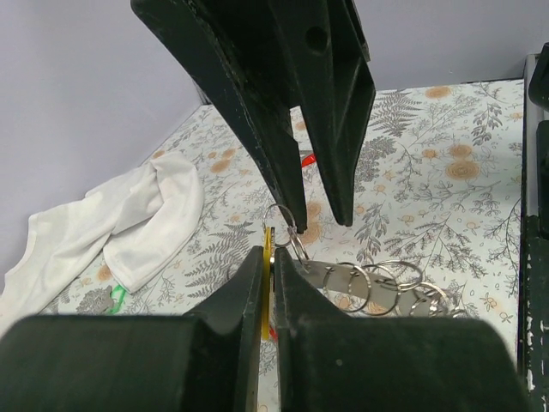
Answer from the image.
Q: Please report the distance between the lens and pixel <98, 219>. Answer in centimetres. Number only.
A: 58.0
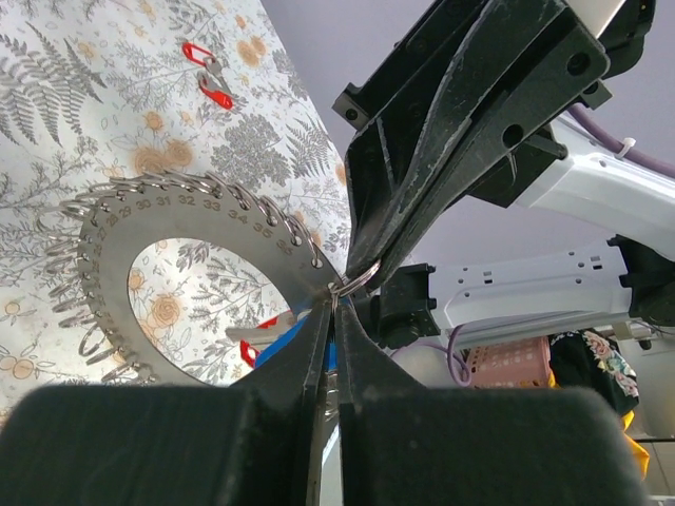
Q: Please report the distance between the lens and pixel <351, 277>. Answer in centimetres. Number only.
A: 15.4
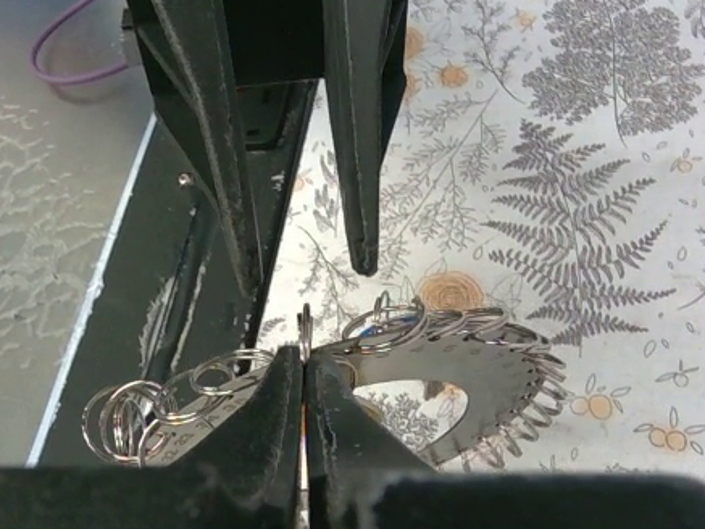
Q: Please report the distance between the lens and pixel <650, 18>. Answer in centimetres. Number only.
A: 44.0
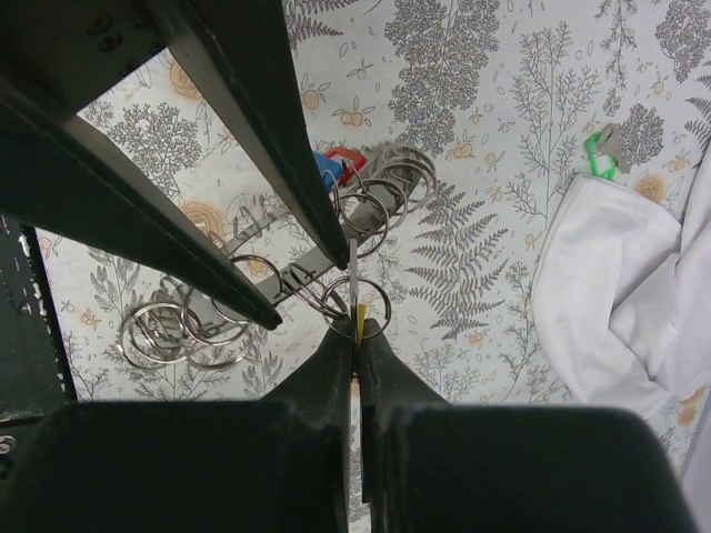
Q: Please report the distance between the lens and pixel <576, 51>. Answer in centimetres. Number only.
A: 34.8
